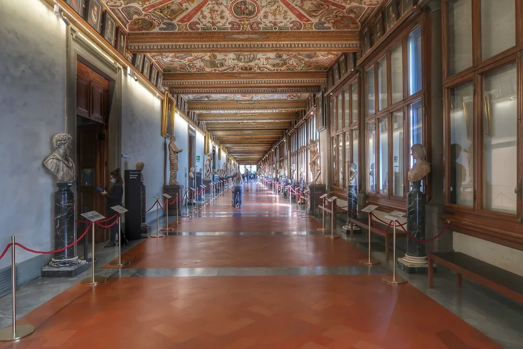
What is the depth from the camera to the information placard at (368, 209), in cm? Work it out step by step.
Opposite edges: (360, 210), (378, 206)
Real size across the line of sight ≈ 32.7 cm
Apparent size = √((378 - 360)² + (210 - 206)²) = 18 px
Focal length ≈ 330 px
Depth = focal length × real size / apparent size = 330 × 32.7 / 18 = 599.5 cm
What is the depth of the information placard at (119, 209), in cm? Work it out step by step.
Opposite edges: (110, 207), (128, 210)
Real size across the line of sight ≈ 32.5 cm
Apparent size = √((128 - 110)² + (210 - 207)²) = 18 px
Depth = focal length × real size / apparent size = 330 × 32.5 / 18 = 595.8 cm
